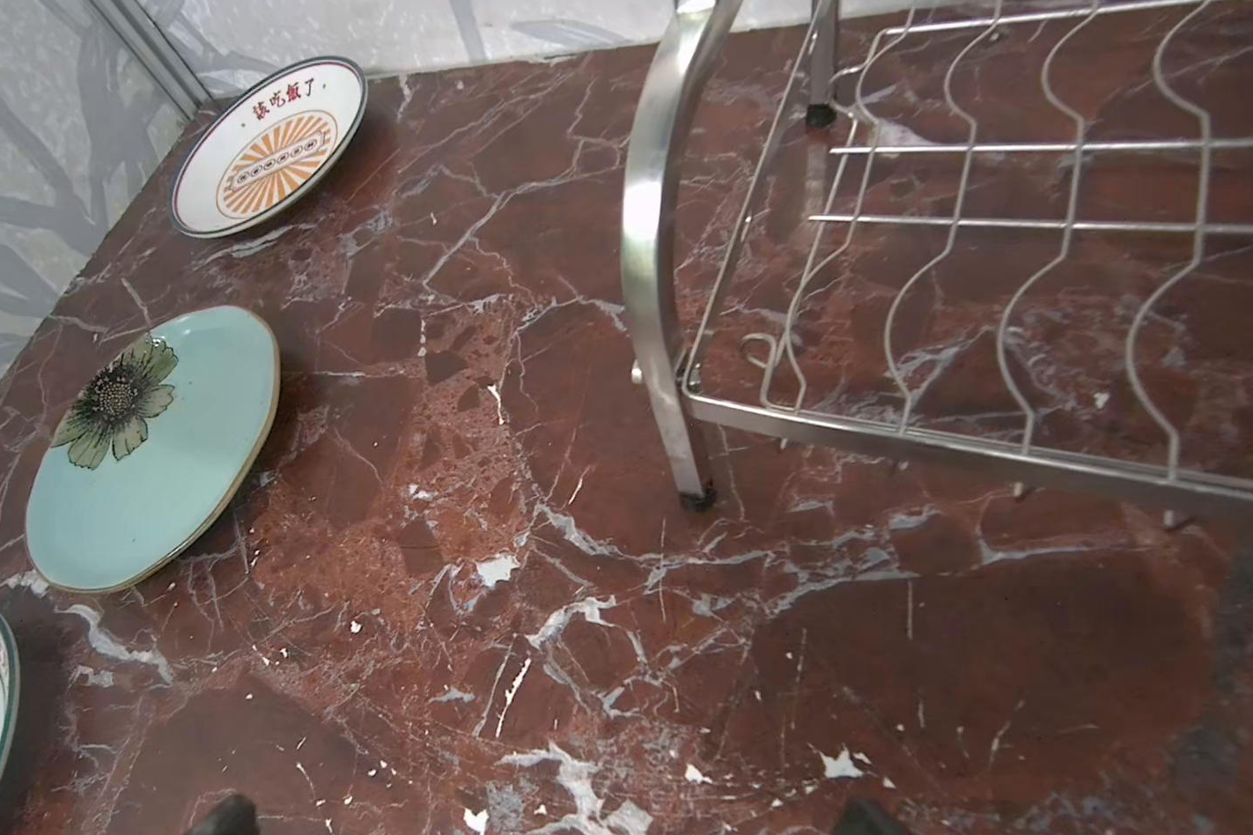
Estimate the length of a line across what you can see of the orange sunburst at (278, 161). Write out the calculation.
Physical span ≈ 12.2 cm
Opposite edges: (220, 208), (332, 119)
Apparent span = sqrt((332 - 220)^2 + (208 - 119)^2) = 143 px
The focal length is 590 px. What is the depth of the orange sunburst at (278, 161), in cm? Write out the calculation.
Distance = focal length * physical span / apparent span = 590 * 12.2 / 143 = 50.3 cm
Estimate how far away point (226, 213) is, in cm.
50.8
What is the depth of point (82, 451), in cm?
41.9
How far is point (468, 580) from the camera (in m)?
0.288
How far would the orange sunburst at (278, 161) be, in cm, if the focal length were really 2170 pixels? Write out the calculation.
Distance = focal length * physical span / apparent span = 2170 * 12.2 / 143 = 185.1 cm
